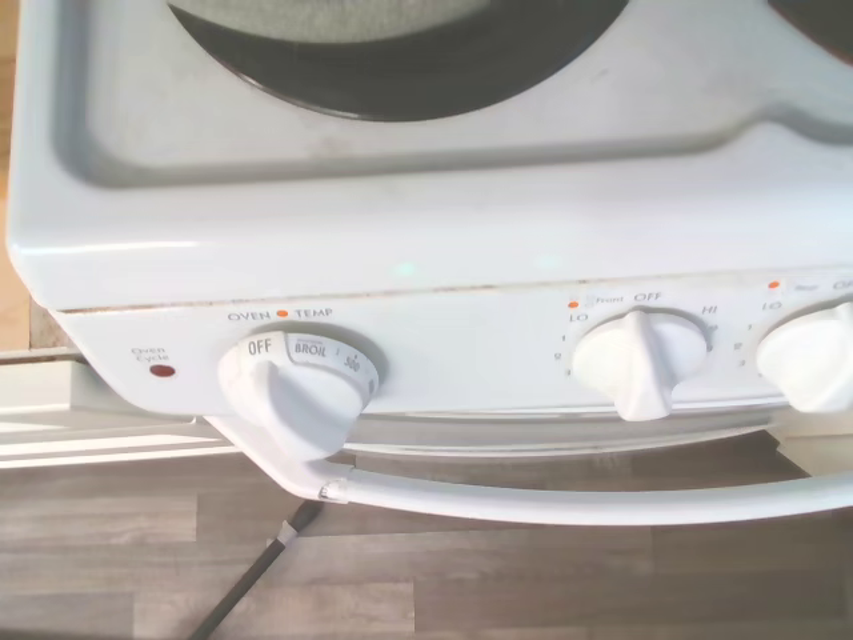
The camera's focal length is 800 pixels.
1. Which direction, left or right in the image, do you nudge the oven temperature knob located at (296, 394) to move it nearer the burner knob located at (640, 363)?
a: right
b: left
a
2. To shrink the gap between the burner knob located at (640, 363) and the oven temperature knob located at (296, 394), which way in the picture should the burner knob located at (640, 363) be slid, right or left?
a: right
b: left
b
